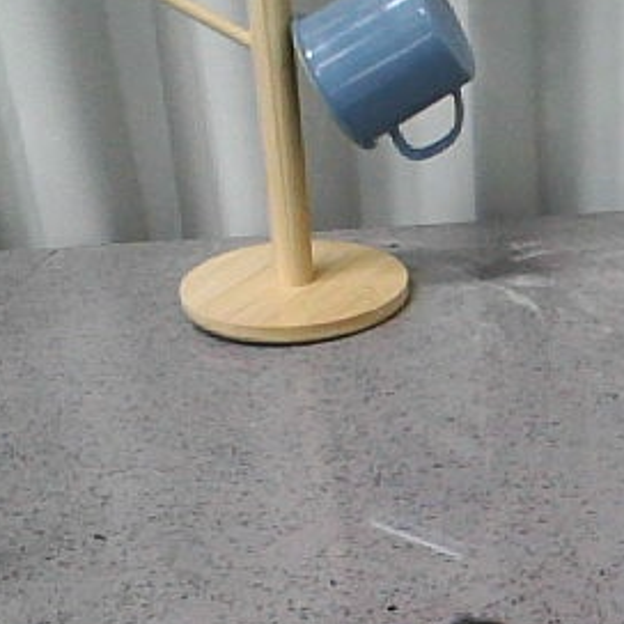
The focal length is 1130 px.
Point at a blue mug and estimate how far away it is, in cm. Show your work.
Position in the image: (386, 53)
Edges: (329, 107), (463, 32)
Size in pixels = √((463 - 329)² + (107 - 32)²) = 154 px
True size ≈ 7.9 cm
Distance from the camera = focal length × true size / size in pixels = 1130 × 7.9 / 154 = 58.0 cm
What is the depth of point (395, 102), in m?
0.555
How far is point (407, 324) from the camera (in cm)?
59.9
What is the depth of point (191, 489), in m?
0.458
